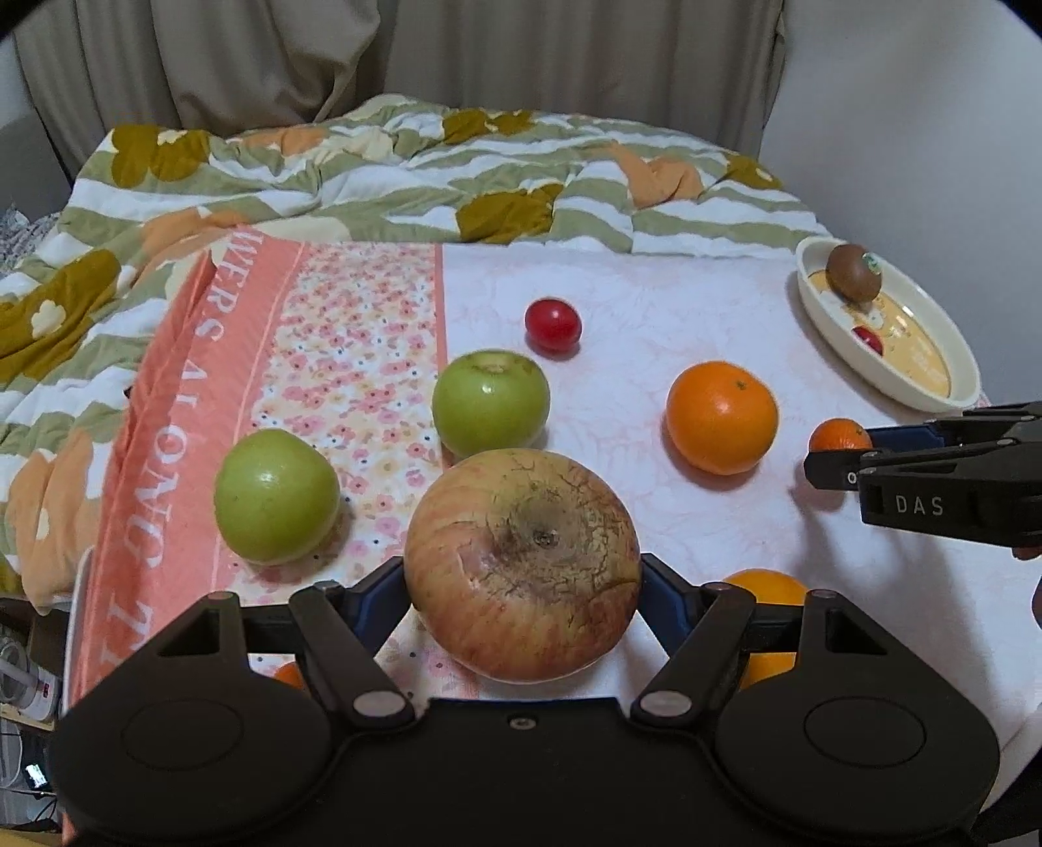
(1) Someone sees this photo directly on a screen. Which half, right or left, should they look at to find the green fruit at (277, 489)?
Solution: left
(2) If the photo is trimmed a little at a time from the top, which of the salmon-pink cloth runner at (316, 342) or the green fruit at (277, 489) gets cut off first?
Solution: the salmon-pink cloth runner
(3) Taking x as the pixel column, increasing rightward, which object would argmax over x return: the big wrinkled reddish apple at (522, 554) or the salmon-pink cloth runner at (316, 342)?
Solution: the big wrinkled reddish apple
